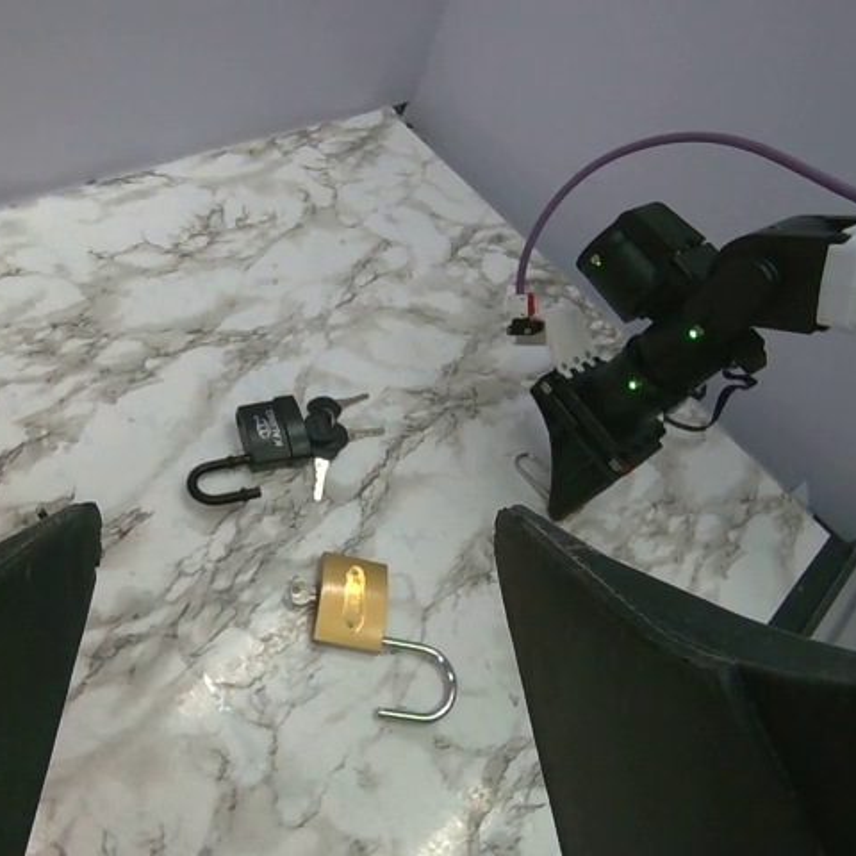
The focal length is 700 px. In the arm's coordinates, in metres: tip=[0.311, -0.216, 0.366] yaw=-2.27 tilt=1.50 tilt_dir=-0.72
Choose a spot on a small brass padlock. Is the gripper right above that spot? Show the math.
Small brass padlock: at (350, 598)
Spot straight below the gripper: (163, 789)
Gap right in the image ≈ 0.115 m
Gap up in the image ≈ 0.126 m
Image right, in the arm's axes = (cos(yaw), sin(yaw)) = (cos(-2.27), sin(-2.27)) = (-0.644, -0.765)
Image up, in the arm's axes = (-sin(yaw), cos(yaw)) = (0.765, -0.644)
Move = gap right × image right + gap up × image up = 0.115 × (-0.644, -0.765) + 0.126 × (0.765, -0.644) = (0.022, -0.169) m
New position = tip + move = (0.311, -0.216) + (0.022, -0.169) = (0.333, -0.385) m
Distance to move = √(0.022² + (-0.169)²) = 0.170 m
Lined up (within 0.02 m)? 0.170 ≥ 0.02, so no
